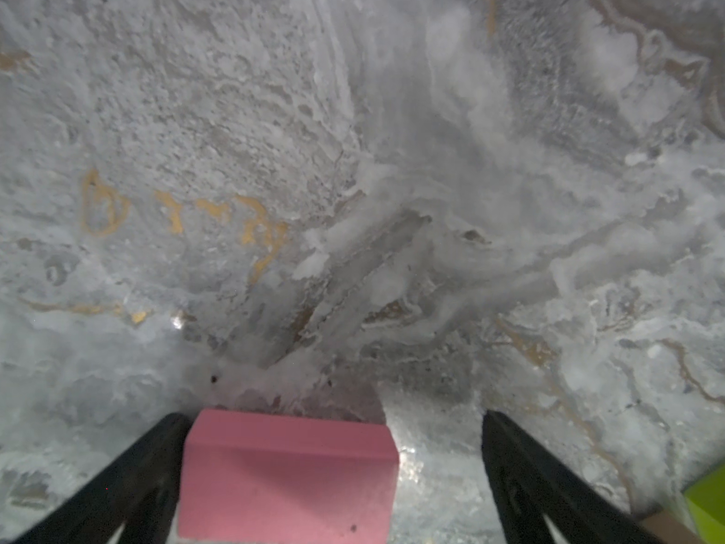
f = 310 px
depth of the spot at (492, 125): 95 mm
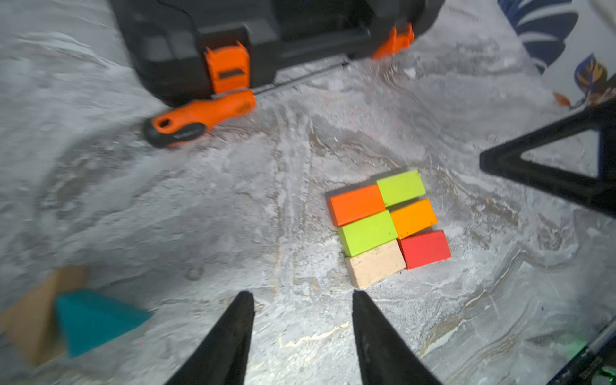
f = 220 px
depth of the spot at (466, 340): 237 mm
